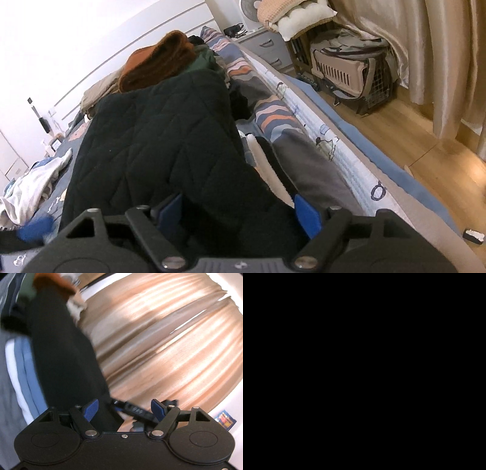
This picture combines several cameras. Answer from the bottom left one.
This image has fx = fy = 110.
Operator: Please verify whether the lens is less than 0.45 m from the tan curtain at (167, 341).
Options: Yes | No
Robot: No
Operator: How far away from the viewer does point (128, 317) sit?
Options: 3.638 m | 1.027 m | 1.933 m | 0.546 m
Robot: 1.027 m
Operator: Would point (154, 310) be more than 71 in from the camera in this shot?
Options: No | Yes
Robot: No
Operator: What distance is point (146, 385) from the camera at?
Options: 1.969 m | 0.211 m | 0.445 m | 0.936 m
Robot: 0.936 m
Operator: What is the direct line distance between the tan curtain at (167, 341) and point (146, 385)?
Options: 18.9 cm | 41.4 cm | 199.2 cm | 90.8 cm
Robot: 41.4 cm
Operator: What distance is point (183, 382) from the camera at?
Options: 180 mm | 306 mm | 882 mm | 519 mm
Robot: 882 mm
